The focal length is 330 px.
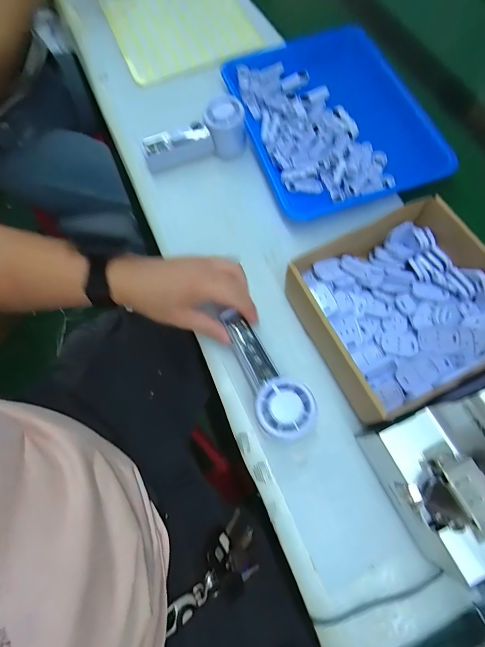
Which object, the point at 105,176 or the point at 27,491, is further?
the point at 105,176

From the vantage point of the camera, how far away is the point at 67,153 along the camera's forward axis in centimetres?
81.7

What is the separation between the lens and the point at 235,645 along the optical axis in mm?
380

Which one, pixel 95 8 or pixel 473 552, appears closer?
pixel 473 552

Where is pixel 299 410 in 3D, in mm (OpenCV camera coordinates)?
(55, 82, 315)

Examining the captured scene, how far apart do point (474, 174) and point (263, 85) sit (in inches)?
78.00

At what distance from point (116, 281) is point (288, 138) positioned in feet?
1.16

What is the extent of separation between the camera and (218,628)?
38.9cm

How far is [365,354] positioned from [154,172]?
0.40 m

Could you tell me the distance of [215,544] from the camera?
1.384ft

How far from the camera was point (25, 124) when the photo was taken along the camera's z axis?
776 mm

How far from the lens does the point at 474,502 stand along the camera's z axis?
0.25m

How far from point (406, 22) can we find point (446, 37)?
0.722 ft

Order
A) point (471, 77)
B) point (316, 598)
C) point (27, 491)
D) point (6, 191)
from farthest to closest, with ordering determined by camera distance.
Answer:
point (471, 77)
point (6, 191)
point (316, 598)
point (27, 491)

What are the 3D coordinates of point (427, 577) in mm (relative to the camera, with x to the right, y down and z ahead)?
(172, 237, 309)

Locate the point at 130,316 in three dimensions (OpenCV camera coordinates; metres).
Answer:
(-0.168, -0.010, 0.493)

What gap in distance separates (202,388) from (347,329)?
0.838 feet

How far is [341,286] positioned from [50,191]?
0.84 meters

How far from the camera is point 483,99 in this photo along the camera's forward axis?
1655 millimetres

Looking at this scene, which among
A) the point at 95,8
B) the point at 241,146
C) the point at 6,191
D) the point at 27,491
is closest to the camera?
the point at 27,491

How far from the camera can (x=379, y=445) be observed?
1.135 ft

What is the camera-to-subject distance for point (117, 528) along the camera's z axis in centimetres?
29.6

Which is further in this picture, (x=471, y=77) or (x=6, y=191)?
(x=471, y=77)
